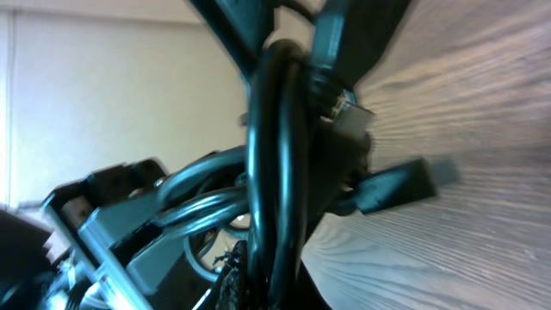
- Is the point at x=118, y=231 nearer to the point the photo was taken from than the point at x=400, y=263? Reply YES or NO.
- YES
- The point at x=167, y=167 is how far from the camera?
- About 87.2 centimetres
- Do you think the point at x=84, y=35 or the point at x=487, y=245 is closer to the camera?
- The point at x=487, y=245
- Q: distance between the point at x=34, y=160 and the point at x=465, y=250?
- About 98.4 centimetres
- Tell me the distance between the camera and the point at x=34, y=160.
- About 76.9 centimetres
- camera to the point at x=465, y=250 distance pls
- About 19.2 centimetres
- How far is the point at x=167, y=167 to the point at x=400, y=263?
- About 76.3 centimetres
